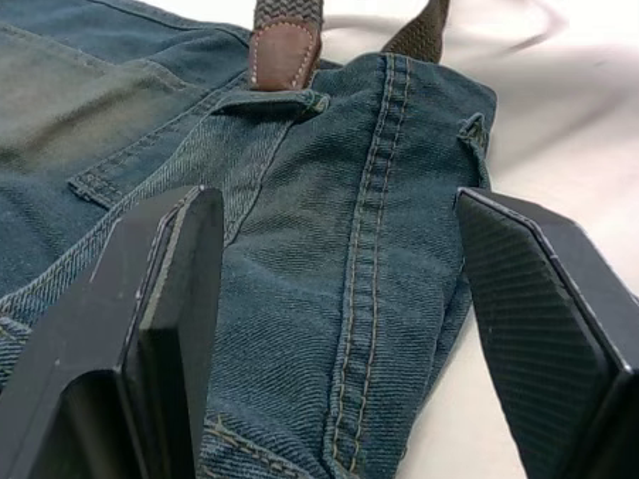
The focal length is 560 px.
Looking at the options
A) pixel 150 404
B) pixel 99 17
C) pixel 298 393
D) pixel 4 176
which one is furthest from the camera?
pixel 99 17

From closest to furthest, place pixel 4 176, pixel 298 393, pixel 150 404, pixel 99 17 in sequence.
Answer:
1. pixel 150 404
2. pixel 298 393
3. pixel 4 176
4. pixel 99 17

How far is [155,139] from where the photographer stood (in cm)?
25.6

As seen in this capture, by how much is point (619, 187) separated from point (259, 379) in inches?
7.05

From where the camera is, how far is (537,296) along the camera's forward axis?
2.85 inches

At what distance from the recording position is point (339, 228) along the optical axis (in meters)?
0.212

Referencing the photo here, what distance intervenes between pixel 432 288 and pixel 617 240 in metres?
0.084

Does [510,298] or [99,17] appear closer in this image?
[510,298]

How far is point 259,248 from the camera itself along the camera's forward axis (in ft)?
0.669

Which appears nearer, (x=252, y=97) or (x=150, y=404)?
(x=150, y=404)

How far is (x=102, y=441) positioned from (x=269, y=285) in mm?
128

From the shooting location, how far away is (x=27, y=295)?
0.535 feet

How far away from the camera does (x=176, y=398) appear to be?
6.5cm

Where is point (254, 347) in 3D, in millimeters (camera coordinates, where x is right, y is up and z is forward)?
(-20, -32, 169)

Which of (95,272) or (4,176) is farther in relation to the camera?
(4,176)

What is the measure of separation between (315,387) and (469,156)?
5.14 inches

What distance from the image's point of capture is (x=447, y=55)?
1.026ft

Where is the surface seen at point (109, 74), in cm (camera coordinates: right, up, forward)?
(-11.3, 8.9, 29.2)

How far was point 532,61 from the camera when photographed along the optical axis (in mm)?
314

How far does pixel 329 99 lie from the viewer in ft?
0.832

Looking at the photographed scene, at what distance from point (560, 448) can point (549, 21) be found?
348 mm

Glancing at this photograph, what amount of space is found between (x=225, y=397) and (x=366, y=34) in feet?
0.855

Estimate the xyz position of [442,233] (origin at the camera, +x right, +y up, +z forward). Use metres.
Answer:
(0.046, 0.003, 0.213)
